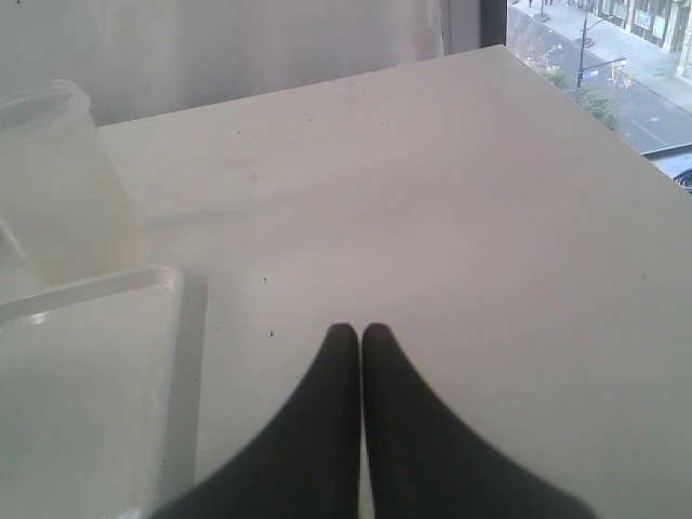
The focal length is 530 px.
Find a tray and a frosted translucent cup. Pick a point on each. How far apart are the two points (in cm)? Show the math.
Tray: at (88, 325), depth ≈ 40.2 cm
Frosted translucent cup: at (54, 174), depth ≈ 38.7 cm
Gap across the image ≈ 11.3 cm
Depth gap = 40.2 - 38.7 = 1.5 cm
Straight-line distance = sqrt(gap across the image^2 + depth gap^2) = sqrt(11.3^2 + 1.5^2) = 11.4 cm
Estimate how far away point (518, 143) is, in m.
0.547
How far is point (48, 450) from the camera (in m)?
0.316
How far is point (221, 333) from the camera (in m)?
0.378
